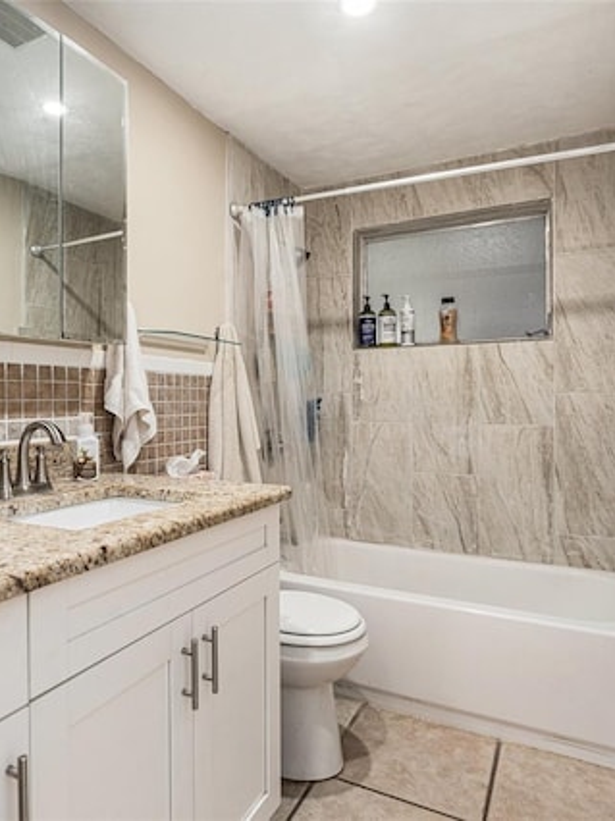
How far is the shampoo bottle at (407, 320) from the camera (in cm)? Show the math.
Edge pixels: (407, 295), (407, 345)
Real size ≈ 26.3 cm
Size in the image = 345 - 295 = 50 px
Focal length ≈ 570 px
Depth = focal length · real size / size in the image = 570 · 26.3 / 50 = 299.8 cm
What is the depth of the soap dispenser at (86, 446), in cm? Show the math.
Edge pixels: (86, 412), (86, 479)
Real size ≈ 20.6 cm
Size in the image = 479 - 412 = 67 px
Depth = focal length · real size / size in the image = 570 · 20.6 / 67 = 175.3 cm
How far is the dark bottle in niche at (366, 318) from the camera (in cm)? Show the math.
Edge pixels: (366, 295), (366, 347)
Real size ≈ 28.2 cm
Size in the image = 347 - 295 = 52 px
Depth = focal length · real size / size in the image = 570 · 28.2 / 52 = 309.1 cm
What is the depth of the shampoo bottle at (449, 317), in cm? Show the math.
Edge pixels: (448, 296), (448, 344)
Real size ≈ 24.2 cm
Size in the image = 344 - 296 = 48 px
Depth = focal length · real size / size in the image = 570 · 24.2 / 48 = 287.4 cm
